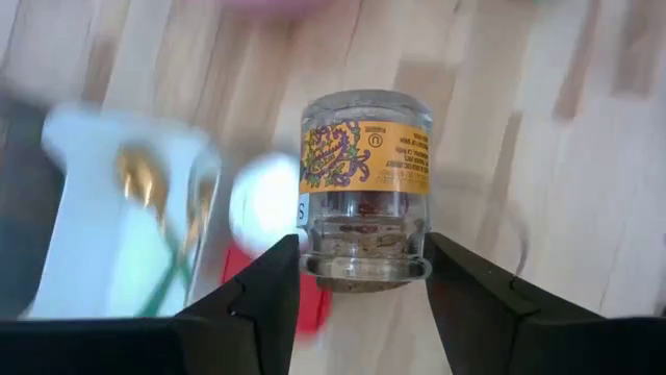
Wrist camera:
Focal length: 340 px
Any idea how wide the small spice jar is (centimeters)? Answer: 3.5
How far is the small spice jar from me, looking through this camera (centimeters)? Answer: 8.6
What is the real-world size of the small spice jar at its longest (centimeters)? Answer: 5.5
